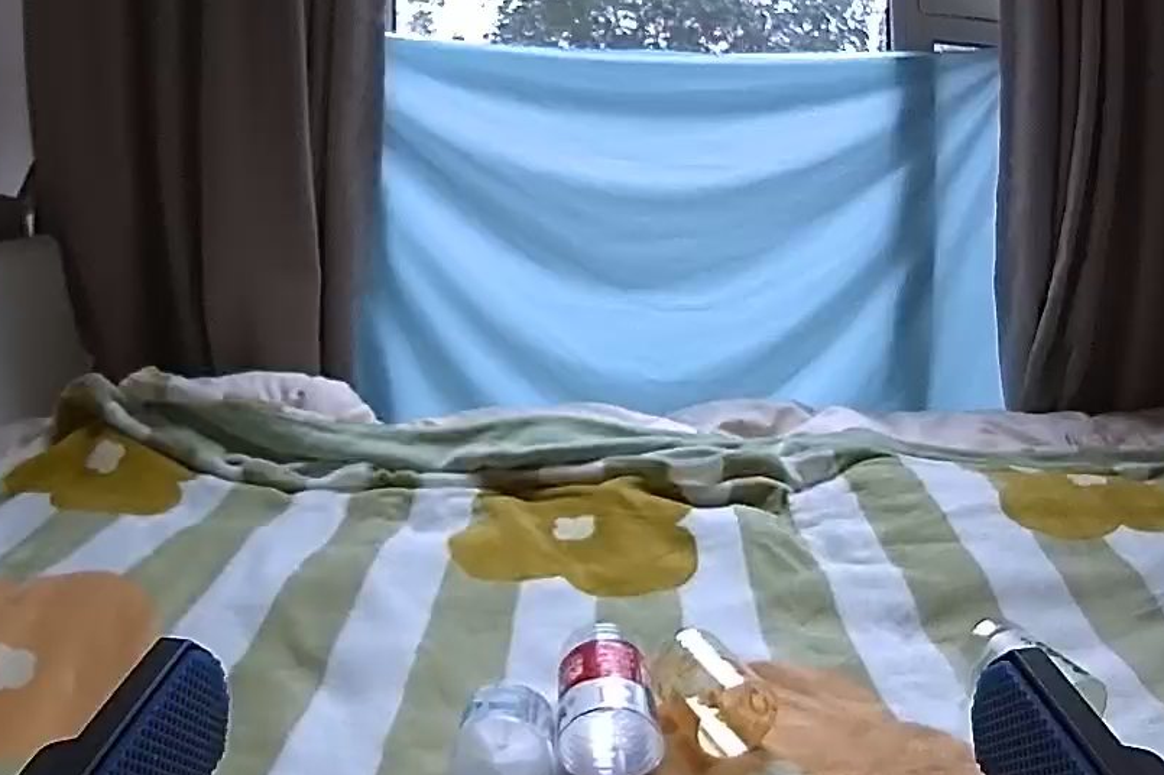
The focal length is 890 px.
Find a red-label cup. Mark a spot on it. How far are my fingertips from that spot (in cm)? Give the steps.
Where the fingertips would meet: at (600, 626), depth ≈ 13.1 cm
Red-label cup: at (605, 704), depth ≈ 51.2 cm
Forward = object depth − fingertip depth = 51.2 − 13.1 = 38.1 cm
Right of the fingertips ≈ 0.2 cm
Down from the fingertips ≈ 15.2 cm
Total distance = √(forward² + right² + down²) = √(38.1² + 0.2² + 15.2²) = 41.0 cm
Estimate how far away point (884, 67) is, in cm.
135.3
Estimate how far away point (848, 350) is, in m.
1.45
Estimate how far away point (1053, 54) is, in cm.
117.6
